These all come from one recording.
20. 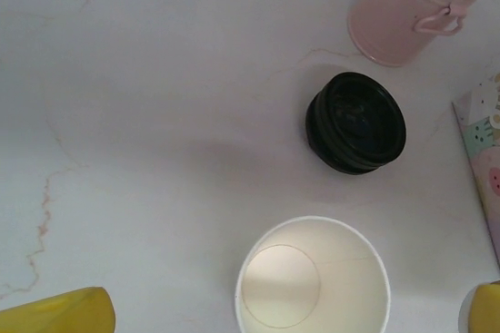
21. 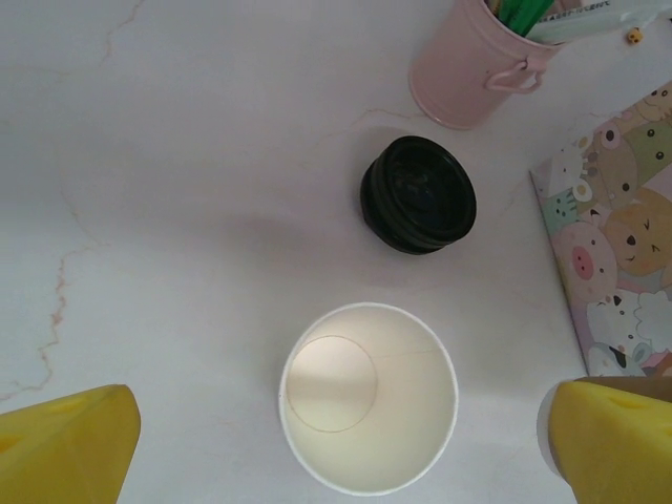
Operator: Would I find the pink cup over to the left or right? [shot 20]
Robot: right
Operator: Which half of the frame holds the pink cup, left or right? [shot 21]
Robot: right
